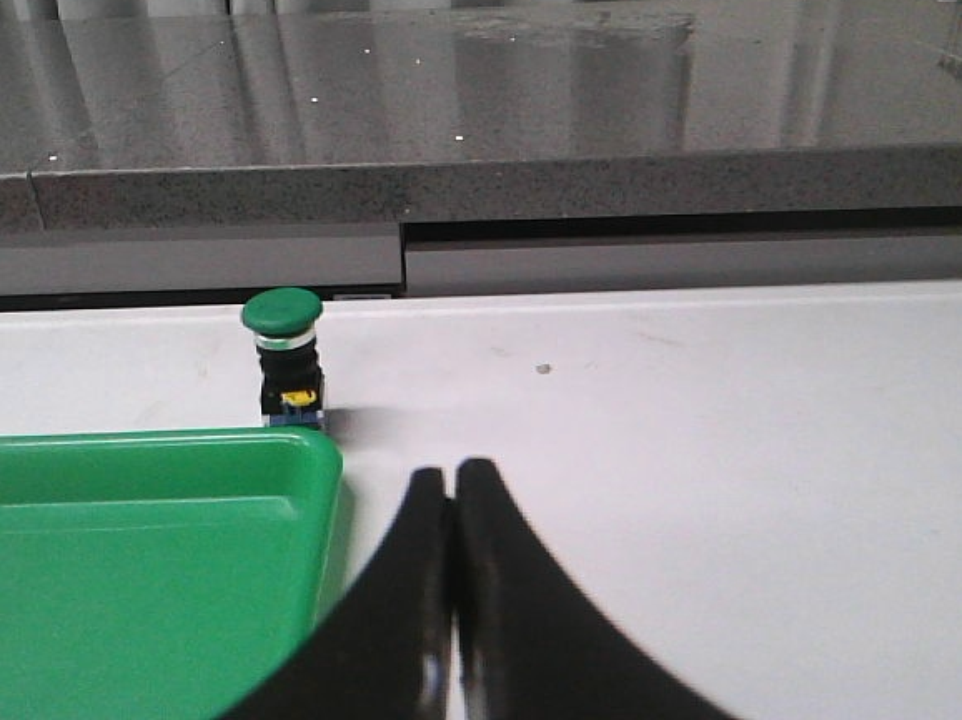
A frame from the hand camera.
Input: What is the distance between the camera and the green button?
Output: roughly 38.7 cm
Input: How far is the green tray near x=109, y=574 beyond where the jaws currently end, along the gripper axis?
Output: roughly 18.8 cm
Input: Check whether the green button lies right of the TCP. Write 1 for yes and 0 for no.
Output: 0
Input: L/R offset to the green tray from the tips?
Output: left 14.7 cm
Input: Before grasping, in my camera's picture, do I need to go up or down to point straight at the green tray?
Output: down
